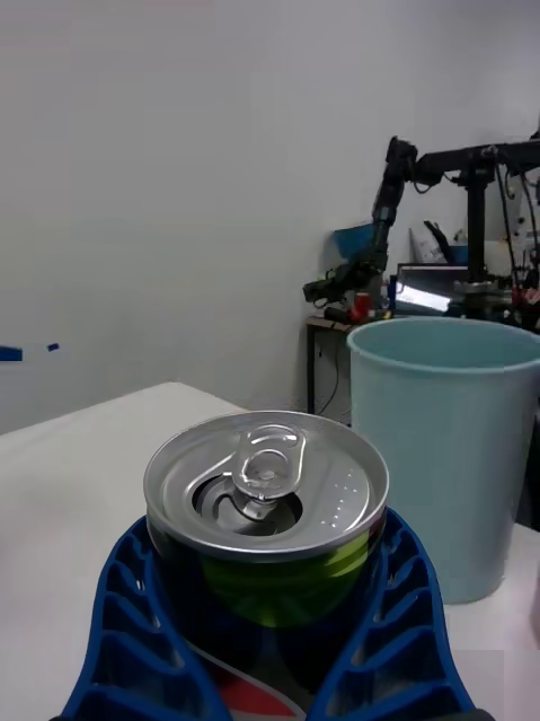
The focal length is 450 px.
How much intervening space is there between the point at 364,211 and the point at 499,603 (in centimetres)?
201.7

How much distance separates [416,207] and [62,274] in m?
1.970

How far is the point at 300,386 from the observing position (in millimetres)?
2058

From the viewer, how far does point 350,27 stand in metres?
1.878

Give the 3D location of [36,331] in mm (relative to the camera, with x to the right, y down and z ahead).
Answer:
(-653, -82, 1226)

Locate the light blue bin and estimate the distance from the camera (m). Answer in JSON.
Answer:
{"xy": [443, 440], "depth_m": 0.332}

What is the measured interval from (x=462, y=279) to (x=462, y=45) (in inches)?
65.94

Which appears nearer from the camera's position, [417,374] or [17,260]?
[417,374]

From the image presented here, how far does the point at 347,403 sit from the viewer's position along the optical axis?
7.619ft

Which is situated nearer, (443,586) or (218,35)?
(443,586)

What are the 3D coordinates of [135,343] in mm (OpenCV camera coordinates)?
(-439, -55, 1448)

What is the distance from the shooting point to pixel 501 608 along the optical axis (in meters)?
0.379

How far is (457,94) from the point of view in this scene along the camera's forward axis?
256.2cm

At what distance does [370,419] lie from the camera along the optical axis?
37.1cm

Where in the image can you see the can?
[267, 513]

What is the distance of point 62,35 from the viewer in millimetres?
1149

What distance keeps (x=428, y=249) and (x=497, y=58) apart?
1.460 metres

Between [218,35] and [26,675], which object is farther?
[218,35]

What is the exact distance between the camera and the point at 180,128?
4.673ft
